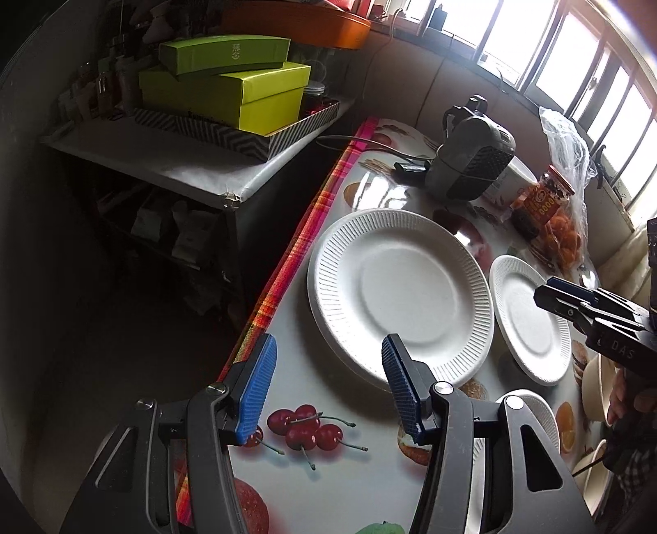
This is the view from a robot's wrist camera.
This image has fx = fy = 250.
As for the surface at column 381, row 375 and the surface at column 410, row 391, the farther away is the surface at column 381, row 375.
As for the surface at column 513, row 295 and the surface at column 245, row 421, the farther away is the surface at column 513, row 295.
From where the picture was taken, the surface at column 278, row 88 is about 26 centimetres away.
